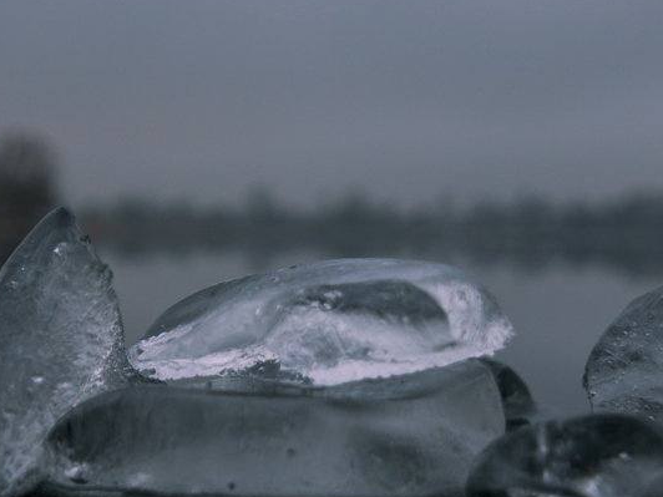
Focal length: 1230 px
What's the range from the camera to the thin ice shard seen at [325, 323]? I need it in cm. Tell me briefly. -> The distance from the camera to the thin ice shard seen at [325, 323] is 32.0 centimetres.
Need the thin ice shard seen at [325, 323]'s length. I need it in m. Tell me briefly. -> The real-world length of the thin ice shard seen at [325, 323] comes to approximately 0.097 metres.
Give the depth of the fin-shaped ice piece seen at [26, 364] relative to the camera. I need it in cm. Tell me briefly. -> From the lens, the fin-shaped ice piece seen at [26, 364] is about 30.2 centimetres away.
